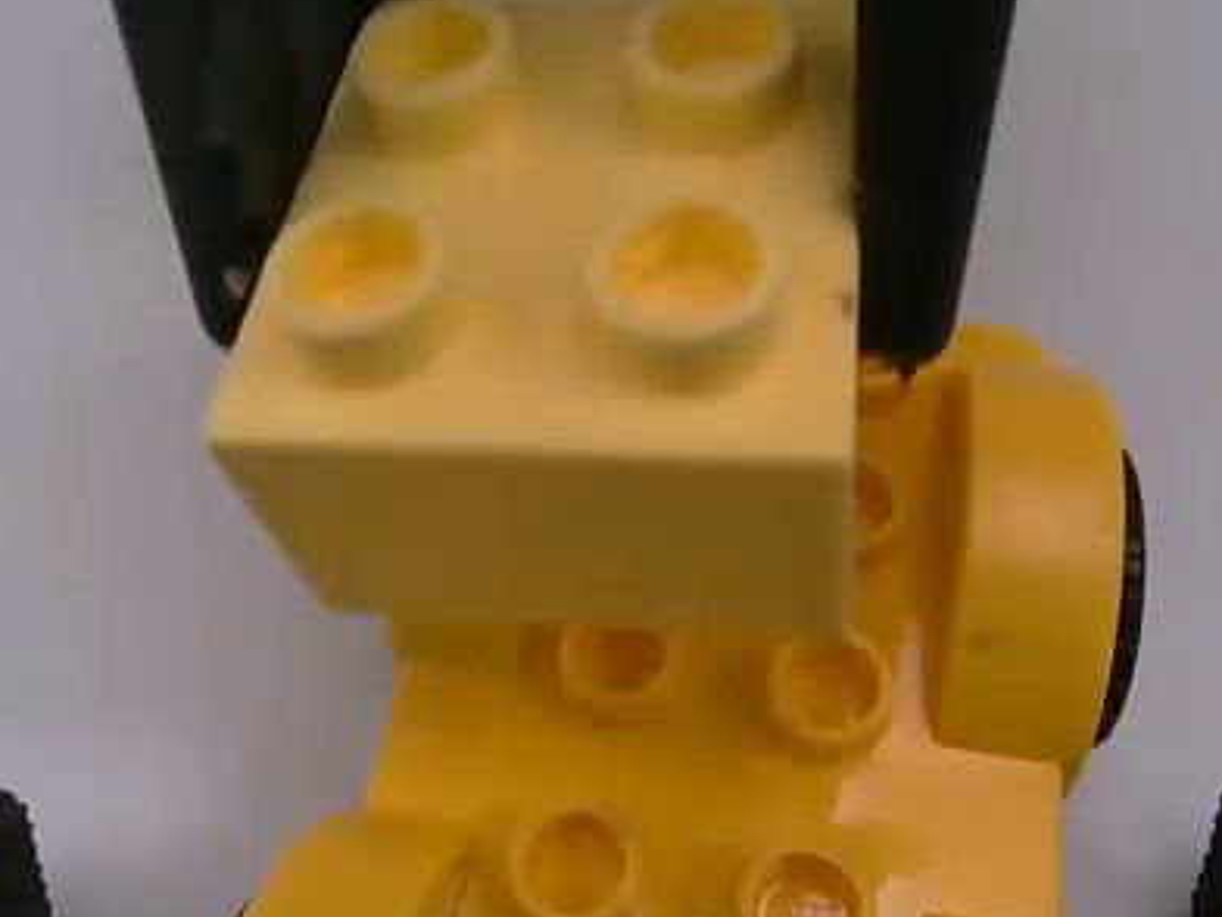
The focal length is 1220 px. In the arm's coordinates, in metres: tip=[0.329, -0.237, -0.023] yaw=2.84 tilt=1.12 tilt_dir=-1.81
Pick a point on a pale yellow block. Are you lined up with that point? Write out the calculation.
Pale yellow block: at (531, 538)
Spot straight below the gripper: (625, 852)
Error right in the image ≈ 0.000 m
Error up in the image ≈ 0.003 m
Image right, in the arm's axes = (cos(yaw), sin(yaw)) = (cos(2.84), sin(2.84)) = (-0.955, 0.297)
Image up, in the arm's axes = (-sin(yaw), cos(yaw)) = (-0.297, -0.955)
Move = error right * image right + error up * image up = 0.000 * (-0.955, 0.297) + 0.003 * (-0.297, -0.955) = (-0.001, -0.003) m
Target = tip + move = (0.329, -0.237) + (-0.001, -0.003) = (0.328, -0.240) m
Distance to move = sqrt((-0.001)^2 + (-0.003)^2) = 0.003 m
Lined up (within 0.02 m)? 0.003 < 0.02, so yes
